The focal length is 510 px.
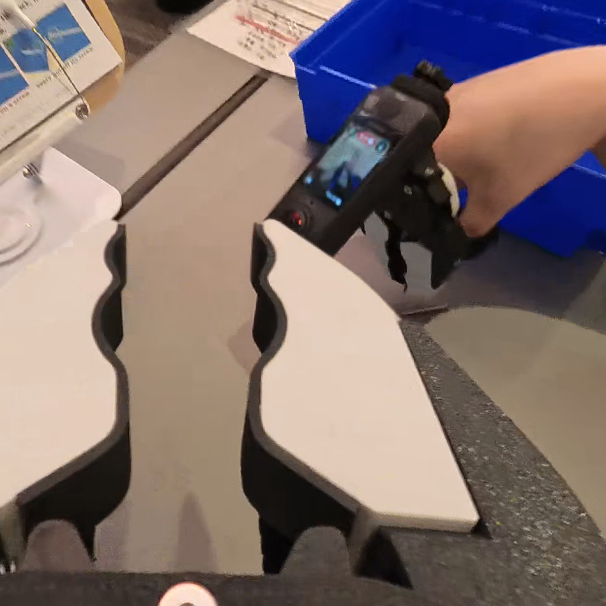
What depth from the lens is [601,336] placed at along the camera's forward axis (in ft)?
1.451

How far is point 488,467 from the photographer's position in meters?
0.078

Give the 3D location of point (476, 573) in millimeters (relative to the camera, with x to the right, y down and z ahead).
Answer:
(18, 29, 66)

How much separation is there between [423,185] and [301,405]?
0.801 ft

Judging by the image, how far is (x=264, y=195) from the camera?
51.4 cm

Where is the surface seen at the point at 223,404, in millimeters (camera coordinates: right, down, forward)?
(-67, 78, 409)

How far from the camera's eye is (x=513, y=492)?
0.248 ft

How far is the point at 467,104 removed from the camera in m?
0.313

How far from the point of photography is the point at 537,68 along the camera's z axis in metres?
0.311

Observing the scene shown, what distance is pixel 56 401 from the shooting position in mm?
72

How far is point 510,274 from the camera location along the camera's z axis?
469 mm

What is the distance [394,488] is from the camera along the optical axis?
2.84 inches

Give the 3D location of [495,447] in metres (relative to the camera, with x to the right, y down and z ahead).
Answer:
(0.025, 0.019, 0.081)
